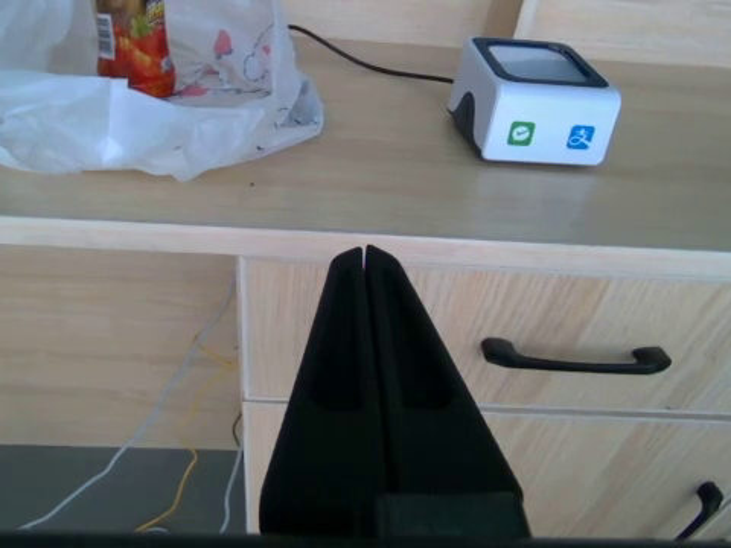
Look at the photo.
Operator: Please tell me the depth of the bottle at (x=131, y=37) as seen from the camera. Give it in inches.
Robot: 14.9 in.
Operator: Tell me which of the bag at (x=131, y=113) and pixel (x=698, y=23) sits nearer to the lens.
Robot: The bag at (x=131, y=113).
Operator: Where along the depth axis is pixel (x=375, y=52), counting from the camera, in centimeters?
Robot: 55.7 cm.
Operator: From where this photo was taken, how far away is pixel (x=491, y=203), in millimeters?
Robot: 327 mm.
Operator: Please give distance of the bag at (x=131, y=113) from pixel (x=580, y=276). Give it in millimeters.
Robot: 278 mm.
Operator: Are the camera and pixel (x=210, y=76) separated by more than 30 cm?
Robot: Yes.
